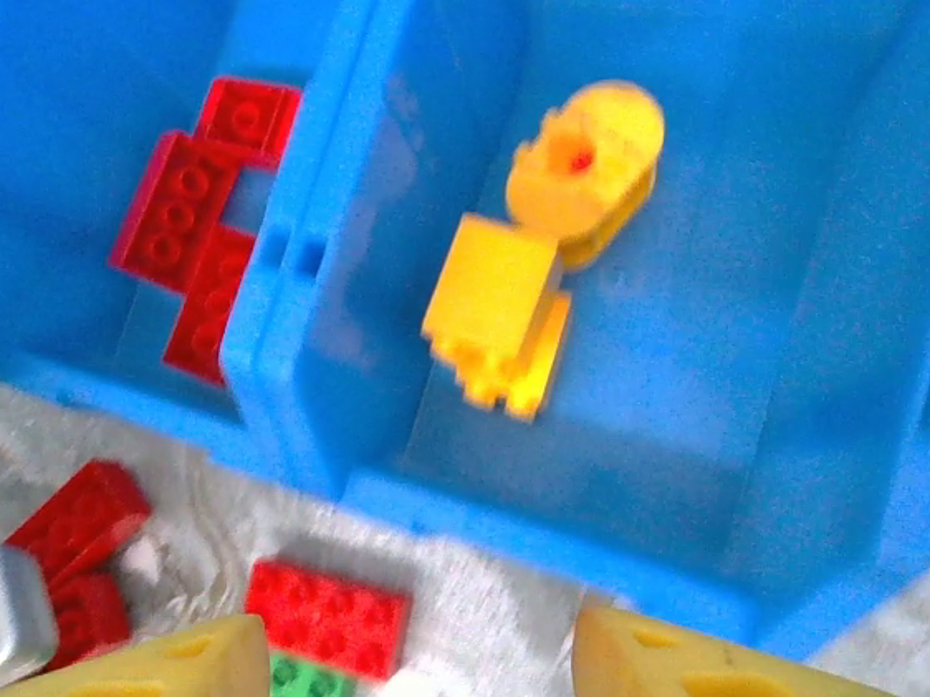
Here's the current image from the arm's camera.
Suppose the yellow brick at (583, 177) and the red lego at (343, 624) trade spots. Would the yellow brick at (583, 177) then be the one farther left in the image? Yes.
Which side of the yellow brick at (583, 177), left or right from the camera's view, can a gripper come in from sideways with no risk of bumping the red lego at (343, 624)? Right.
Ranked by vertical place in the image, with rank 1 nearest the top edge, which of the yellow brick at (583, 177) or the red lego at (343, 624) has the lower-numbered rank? The yellow brick.
